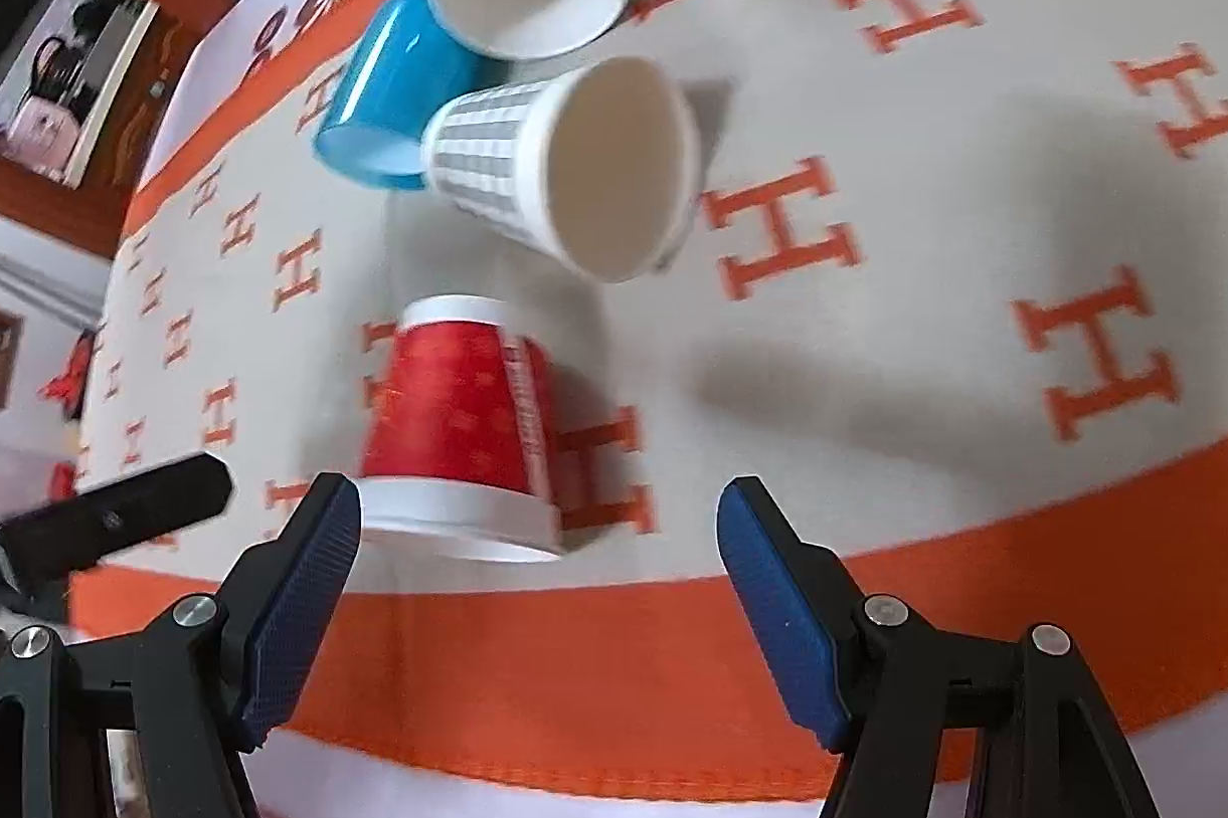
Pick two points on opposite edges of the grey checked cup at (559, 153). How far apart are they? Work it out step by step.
True size ≈ 6.6 cm
Edge pixels: (542, 80), (591, 280)
Size in pixels = √((591 - 542)² + (280 - 80)²) = 206 px
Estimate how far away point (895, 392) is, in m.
0.165
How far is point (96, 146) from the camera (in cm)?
133.5
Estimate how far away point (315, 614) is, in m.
0.090
